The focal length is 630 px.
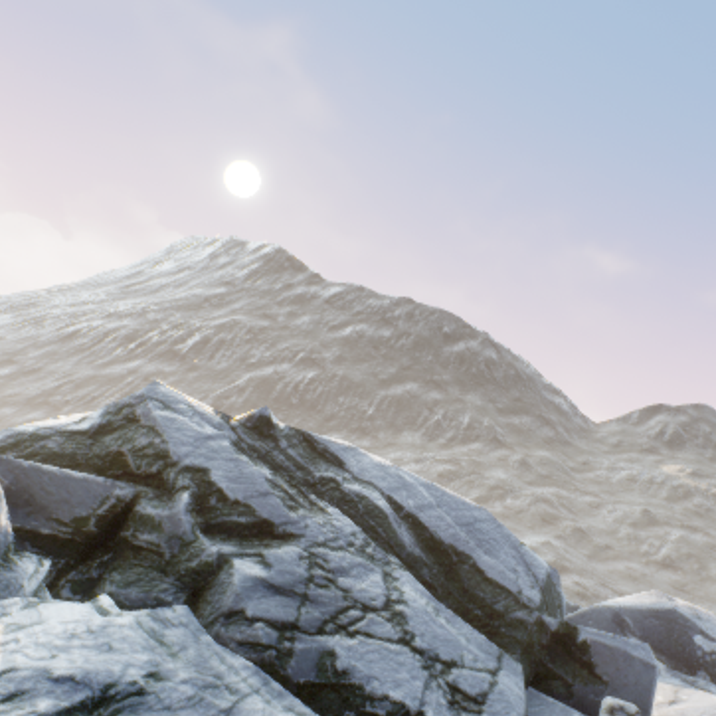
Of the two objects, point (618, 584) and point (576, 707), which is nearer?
point (576, 707)

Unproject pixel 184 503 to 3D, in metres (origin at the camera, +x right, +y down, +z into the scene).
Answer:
(-3.39, 3.02, 13.00)

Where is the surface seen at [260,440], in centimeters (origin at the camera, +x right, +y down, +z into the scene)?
(-242, 224, 1652)

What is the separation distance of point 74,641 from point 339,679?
440 cm

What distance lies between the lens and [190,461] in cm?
1394

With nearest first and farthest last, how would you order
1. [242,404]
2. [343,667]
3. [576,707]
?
[343,667]
[576,707]
[242,404]

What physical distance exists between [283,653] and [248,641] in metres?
0.64

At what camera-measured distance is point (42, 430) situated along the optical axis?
653 inches

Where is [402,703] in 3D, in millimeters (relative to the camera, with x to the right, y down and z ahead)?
(758, 5733, 10010)

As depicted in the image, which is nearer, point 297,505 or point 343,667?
point 343,667

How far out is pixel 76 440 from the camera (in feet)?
52.0

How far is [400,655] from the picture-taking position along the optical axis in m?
10.9

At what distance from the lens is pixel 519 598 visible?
1461 cm

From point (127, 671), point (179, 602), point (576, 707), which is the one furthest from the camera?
point (576, 707)

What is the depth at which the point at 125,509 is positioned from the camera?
43.8 feet

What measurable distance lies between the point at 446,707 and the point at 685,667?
1414cm

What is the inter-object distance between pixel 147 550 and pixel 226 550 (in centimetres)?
190

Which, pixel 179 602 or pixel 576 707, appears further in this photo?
pixel 576 707

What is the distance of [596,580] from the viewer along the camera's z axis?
45.7m

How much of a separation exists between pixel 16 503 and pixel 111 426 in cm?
304

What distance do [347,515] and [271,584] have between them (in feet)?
13.1

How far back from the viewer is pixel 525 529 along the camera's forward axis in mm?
56499

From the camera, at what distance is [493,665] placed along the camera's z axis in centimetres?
1185
